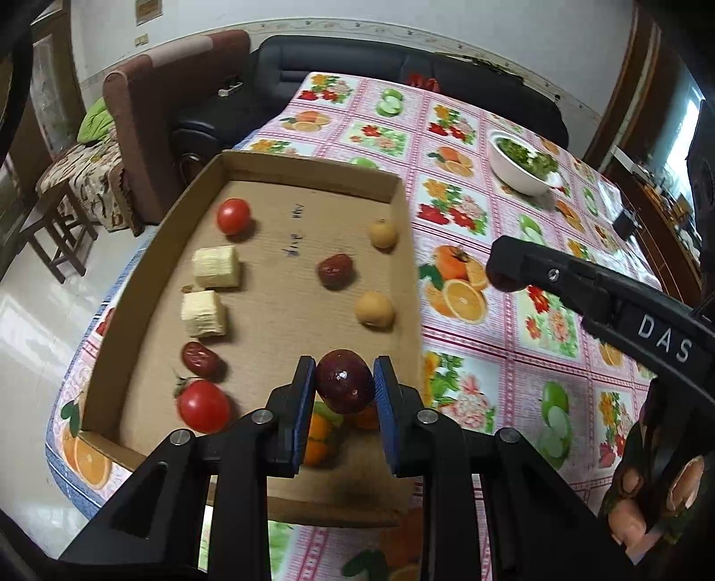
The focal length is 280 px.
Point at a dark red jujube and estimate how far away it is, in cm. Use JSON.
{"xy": [345, 381], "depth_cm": 11.1}
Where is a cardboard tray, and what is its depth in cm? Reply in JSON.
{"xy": [313, 174], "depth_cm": 27.9}
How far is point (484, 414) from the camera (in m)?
0.18
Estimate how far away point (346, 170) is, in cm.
27.1
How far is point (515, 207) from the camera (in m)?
0.34
